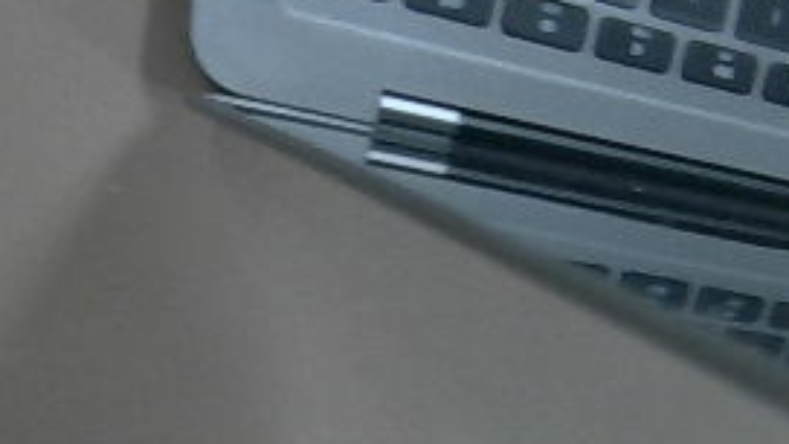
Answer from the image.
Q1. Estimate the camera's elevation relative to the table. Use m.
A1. 0.213

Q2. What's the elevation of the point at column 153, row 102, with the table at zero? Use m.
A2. 0.000

